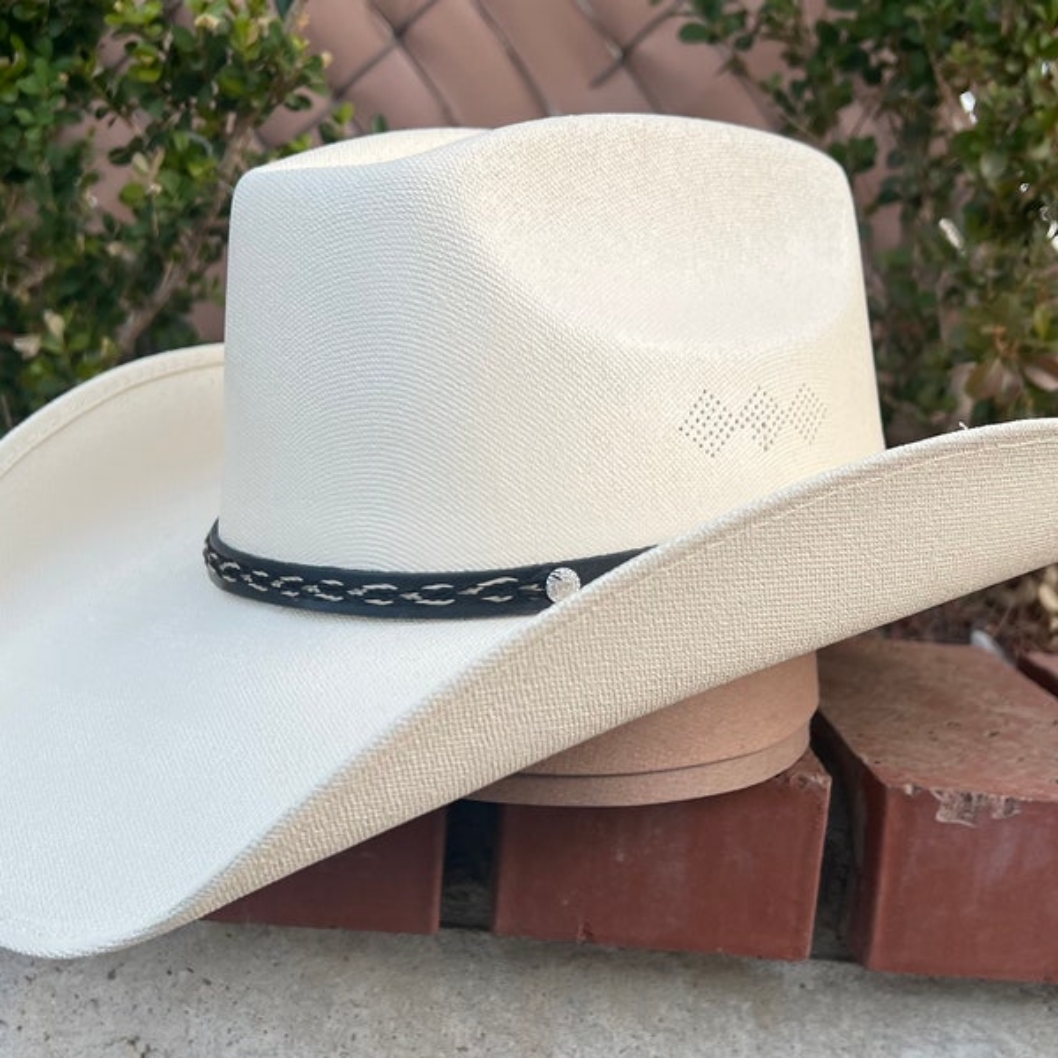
### Looking at this photo, what's the depth of the hat crown? Give it in centimeters.
53.0 centimetres.

### How far away does the red brick at <670, 870> sit from the point where this was shot? Give it in centimeters.
56.8 centimetres.

### Is it more than 37 centimetres from the camera to the hat band at <401, 586>?
Yes.

### Depth to the spot at <586, 277>, please. Give it in centimeters.
55.4 centimetres.

### How far is the red brick at <670, 870> from the hat band at <401, 586>? Give it in centimeters.
11.9 centimetres.

### Depth to the spot at <656, 448>, please. Give it in centimeters.
53.2 centimetres.

